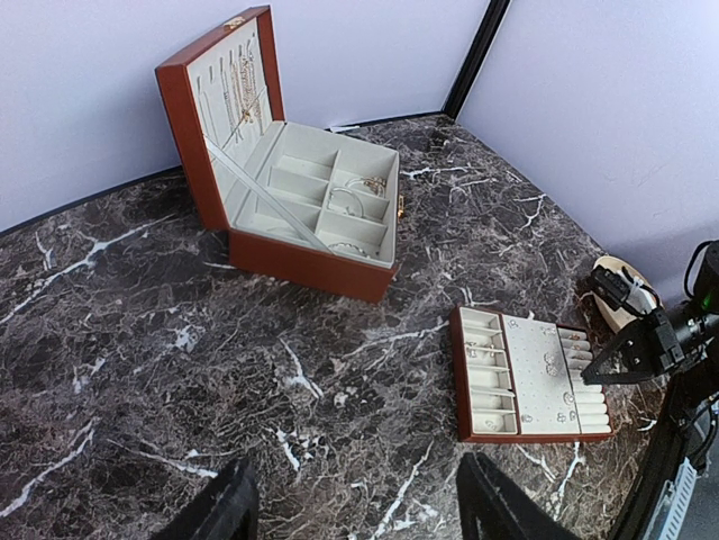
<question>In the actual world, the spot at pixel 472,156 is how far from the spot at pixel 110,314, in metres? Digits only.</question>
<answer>0.674</answer>
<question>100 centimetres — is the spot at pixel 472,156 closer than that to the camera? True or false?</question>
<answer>true</answer>
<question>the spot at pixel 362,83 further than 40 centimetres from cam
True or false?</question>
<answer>true</answer>
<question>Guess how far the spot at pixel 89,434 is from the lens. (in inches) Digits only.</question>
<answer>10.3</answer>
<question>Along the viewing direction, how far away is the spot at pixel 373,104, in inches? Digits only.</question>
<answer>27.8</answer>
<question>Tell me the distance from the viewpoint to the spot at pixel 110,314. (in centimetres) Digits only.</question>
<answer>33.6</answer>
